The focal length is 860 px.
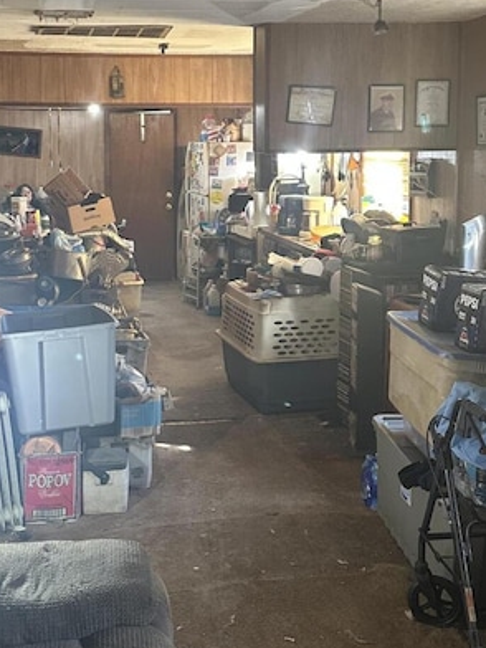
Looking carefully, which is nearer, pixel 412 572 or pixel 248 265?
pixel 412 572

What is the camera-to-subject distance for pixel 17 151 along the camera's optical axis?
9.04 metres

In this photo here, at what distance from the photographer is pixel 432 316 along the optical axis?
380 cm

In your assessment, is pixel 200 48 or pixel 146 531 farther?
pixel 200 48

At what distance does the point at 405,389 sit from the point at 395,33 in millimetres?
2372

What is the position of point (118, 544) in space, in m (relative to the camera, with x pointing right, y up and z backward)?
(-0.40, -0.70, -2.78)

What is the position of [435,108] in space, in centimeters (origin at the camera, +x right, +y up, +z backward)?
(116, 131, -519)

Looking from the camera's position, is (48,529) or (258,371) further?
(258,371)

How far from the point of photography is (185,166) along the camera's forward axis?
9.29 metres

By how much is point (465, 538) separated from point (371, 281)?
2149 mm

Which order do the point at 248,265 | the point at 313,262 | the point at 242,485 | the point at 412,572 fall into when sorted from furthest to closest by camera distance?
the point at 248,265 → the point at 313,262 → the point at 242,485 → the point at 412,572

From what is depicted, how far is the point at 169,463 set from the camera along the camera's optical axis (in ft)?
15.6

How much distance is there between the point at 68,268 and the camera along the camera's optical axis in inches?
231

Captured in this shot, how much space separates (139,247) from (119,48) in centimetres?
251

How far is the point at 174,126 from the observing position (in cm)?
952

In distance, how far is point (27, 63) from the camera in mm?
8329

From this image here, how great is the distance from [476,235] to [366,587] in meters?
2.15

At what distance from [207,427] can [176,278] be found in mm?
4970

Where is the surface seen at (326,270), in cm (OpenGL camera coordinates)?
(52, 35, -544)

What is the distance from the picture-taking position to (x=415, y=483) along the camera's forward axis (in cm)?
330

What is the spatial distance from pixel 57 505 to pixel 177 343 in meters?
3.33

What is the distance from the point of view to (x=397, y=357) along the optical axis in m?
3.99

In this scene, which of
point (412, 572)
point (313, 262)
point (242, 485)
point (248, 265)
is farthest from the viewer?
point (248, 265)
